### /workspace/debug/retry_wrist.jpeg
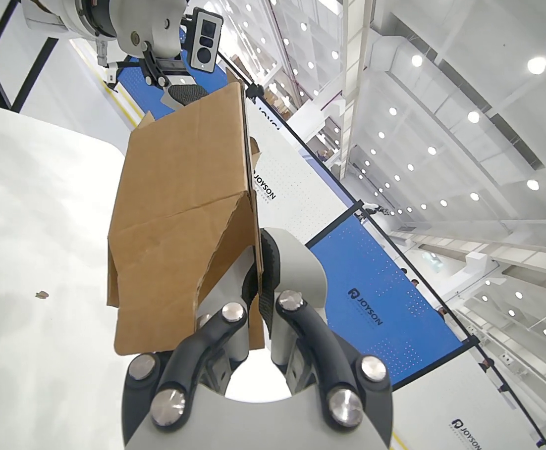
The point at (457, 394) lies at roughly 1.872 metres from the camera.
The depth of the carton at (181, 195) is 0.108 metres.
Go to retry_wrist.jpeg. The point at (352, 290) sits 1.802 metres from the camera.
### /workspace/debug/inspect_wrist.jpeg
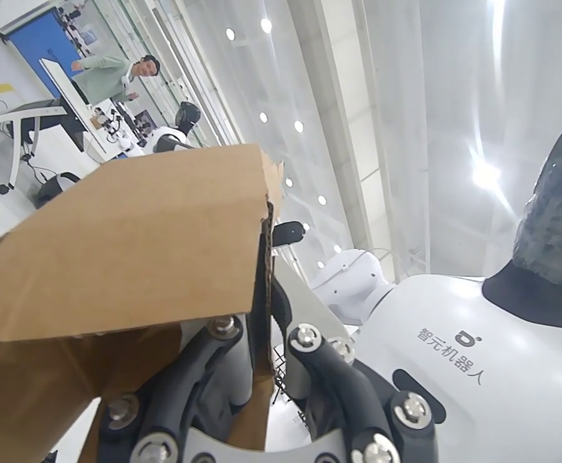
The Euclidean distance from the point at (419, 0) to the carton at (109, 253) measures 4.575 metres.
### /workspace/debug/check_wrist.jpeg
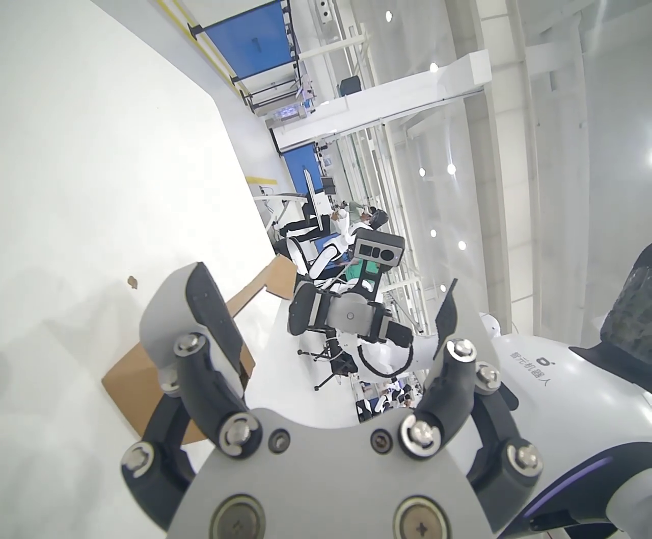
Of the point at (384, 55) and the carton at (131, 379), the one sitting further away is the point at (384, 55).
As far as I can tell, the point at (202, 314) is 0.082 metres from the camera.
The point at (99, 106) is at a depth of 0.252 metres.
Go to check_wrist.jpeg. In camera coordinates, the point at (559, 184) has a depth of 3.913 metres.
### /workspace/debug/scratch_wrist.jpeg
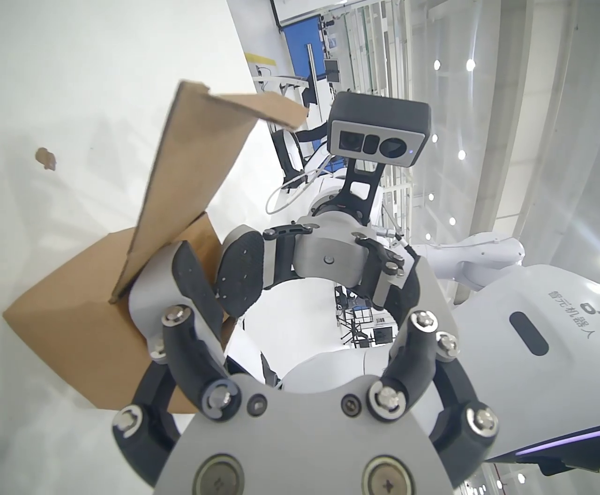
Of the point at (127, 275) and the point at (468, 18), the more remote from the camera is the point at (468, 18).
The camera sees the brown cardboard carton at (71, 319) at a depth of 0.084 metres.
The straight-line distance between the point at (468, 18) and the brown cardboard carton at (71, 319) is 6.399 metres.
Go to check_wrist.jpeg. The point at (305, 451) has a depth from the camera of 0.057 metres.
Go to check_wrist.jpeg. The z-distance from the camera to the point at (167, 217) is 0.323 metres.
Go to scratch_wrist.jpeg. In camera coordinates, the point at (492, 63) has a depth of 3.698 metres.
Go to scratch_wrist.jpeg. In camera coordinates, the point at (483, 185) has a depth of 5.260 metres.
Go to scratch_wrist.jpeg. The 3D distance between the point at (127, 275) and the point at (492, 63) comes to 6.074 metres.
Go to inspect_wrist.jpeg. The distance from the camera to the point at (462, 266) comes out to 5.170 metres.
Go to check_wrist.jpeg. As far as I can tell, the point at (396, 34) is 4.659 metres from the camera.
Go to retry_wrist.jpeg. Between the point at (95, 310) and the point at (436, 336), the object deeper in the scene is the point at (436, 336).
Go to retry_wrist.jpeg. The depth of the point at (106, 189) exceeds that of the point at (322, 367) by 0.443 metres.
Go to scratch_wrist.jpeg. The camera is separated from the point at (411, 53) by 4.754 metres.
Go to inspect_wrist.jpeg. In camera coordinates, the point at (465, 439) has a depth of 0.286 metres.
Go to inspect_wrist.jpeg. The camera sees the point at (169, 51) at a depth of 5.616 metres.
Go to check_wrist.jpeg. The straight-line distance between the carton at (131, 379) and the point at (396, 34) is 6.773 metres.
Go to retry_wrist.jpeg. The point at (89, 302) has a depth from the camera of 0.322 metres.
